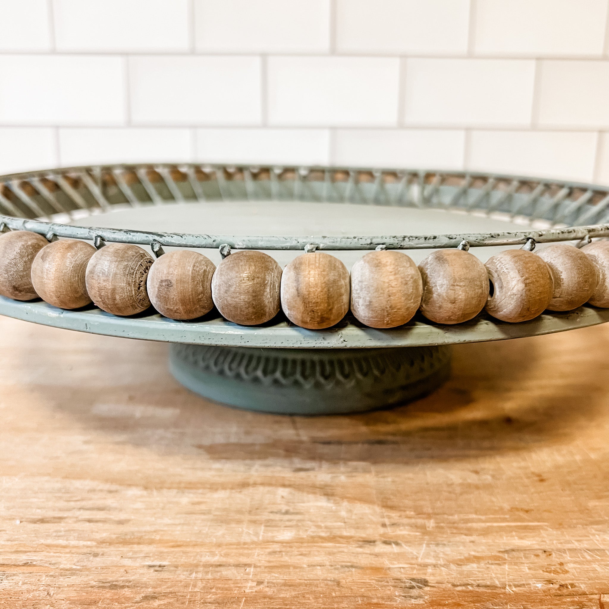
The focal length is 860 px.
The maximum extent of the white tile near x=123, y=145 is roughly 0.149 m.
